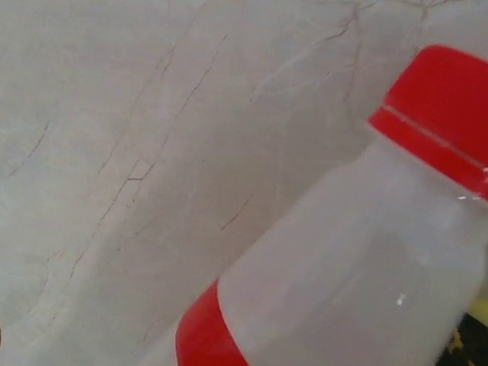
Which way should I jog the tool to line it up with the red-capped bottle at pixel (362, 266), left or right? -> right
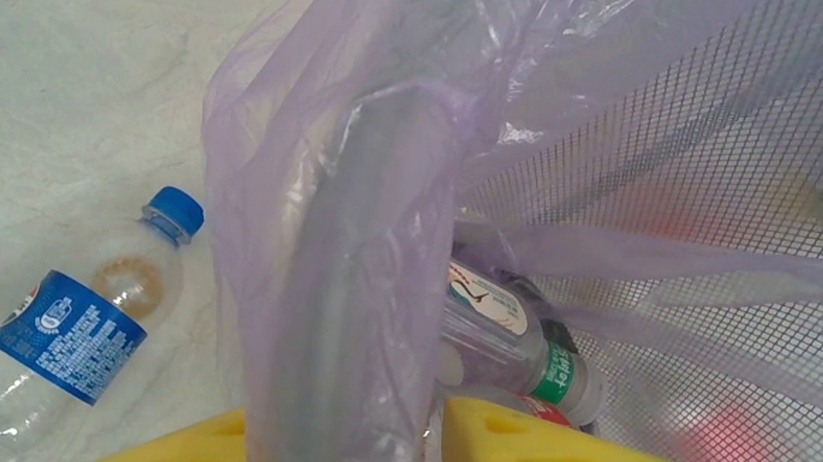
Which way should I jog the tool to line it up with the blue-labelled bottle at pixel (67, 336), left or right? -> left
